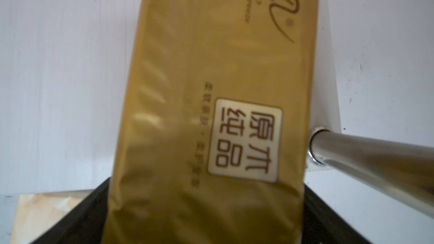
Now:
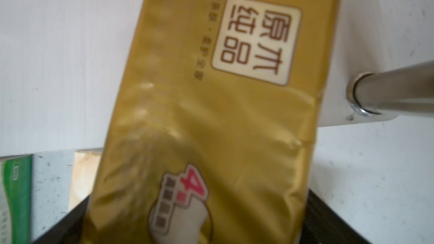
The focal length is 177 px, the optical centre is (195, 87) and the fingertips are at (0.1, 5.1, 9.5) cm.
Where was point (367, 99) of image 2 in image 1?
[319, 153]
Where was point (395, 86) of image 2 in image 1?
[342, 151]
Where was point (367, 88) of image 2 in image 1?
[321, 144]
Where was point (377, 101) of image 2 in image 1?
[326, 157]
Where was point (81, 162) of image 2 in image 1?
[29, 205]
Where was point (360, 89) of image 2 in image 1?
[315, 143]
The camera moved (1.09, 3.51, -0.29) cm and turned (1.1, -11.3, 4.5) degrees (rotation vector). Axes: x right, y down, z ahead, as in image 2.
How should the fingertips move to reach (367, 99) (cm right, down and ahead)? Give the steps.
Match in image 1: (319, 153)
Lens distortion: small, but non-square pixels can throw off triangulation
Depth ≈ 11.9 cm
Right of the camera = (x − centre x) × depth / focal length = (367 − 195) × 11.9 / 177 = 11.6 cm
Down from the camera = (y − centre y) × depth / focal length = (99 − 87) × 11.9 / 177 = 0.8 cm
Offset = (right, down, depth) − fingertips = (11.6, 0.8, 11.9) − (0.1, 5.1, 9.5) = (11.5, -4.3, 2.4) cm
Between the fingers? no
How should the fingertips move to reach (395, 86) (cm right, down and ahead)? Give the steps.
Match in image 1: (342, 151)
Lens distortion: small
With the camera's turn undone = (342, 151) rotated by (-1.1, 11.3, -4.5) degrees = (422, 154)
Disparity in y = 154 − 86 = 68 px
Pixels from centre = 154 − 87 = 67 px
Depth = (focal length × move down − pixels from centre × move ahead) / disparity = (177 × 3.51 − 67 × (-0.29)) / 68 = (621.27 − (-19.43)) / 68 = 640.7 / 68 = 9.4 cm
Right of the camera = (x − centre x) × depth / focal length = (395 − 195) × 9.4 / 177 = 10.6 cm
Down from the camera = (y − centre y) × depth / focal length = (86 − 87) × 9.4 / 177 = -0.1 cm
Offset = (right, down, depth) − fingertips = (10.6, -0.1, 9.4) − (0.1, 5.1, 9.5) = (10.5, -5.2, -0.1) cm
Between the fingers? no
